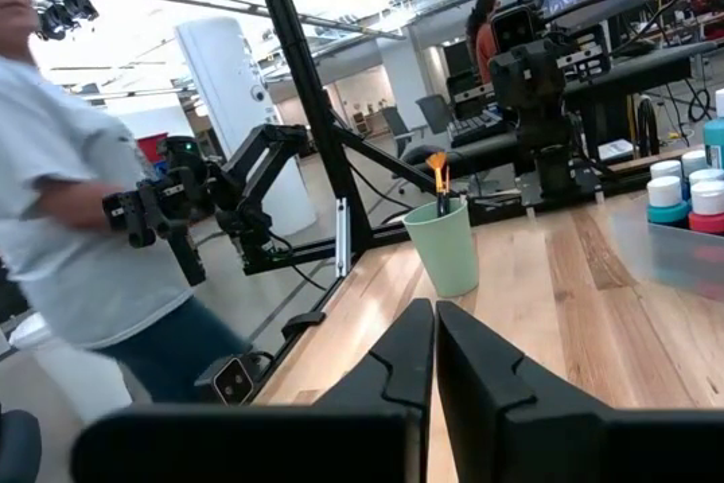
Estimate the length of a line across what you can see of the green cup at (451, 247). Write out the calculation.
Real size ≈ 6.6 cm
Edge pixels: (419, 253), (472, 244)
Apparent size = sqrt((472 - 419)^2 + (253 - 244)^2) = 54 px
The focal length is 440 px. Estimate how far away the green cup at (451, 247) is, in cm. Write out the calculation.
Depth = focal length * real size / apparent size = 440 * 6.6 / 54 = 53.8 cm
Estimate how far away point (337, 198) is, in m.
0.810
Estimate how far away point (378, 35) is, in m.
4.848
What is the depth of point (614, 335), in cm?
38.1
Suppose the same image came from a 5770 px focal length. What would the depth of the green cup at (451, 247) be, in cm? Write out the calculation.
Depth = focal length * real size / apparent size = 5770 * 6.6 / 54 = 705.2 cm
